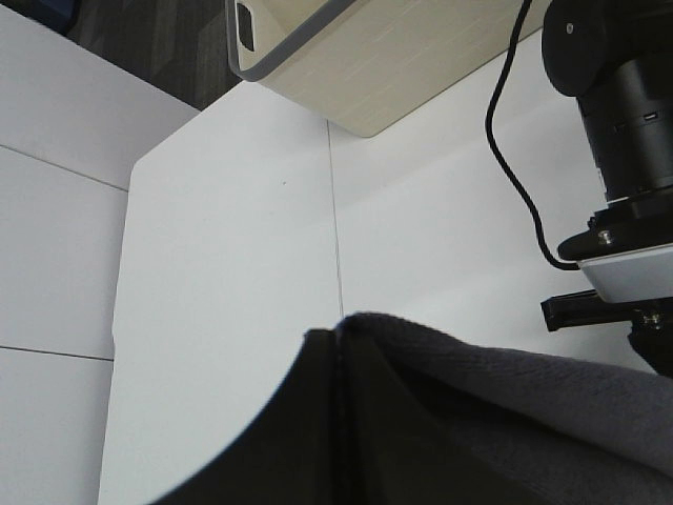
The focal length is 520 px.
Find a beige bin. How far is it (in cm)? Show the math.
Pixel: (401, 63)
Edges: (231, 68), (476, 68)
Size in pixels = 476 - 231 = 245 px
Real size ≈ 28.8 cm
Depth = focal length · real size / size in pixels = 520 · 28.8 / 245 = 61.1 cm
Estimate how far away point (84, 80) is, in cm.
134.4
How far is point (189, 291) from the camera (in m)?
0.91
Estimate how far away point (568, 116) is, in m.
0.53
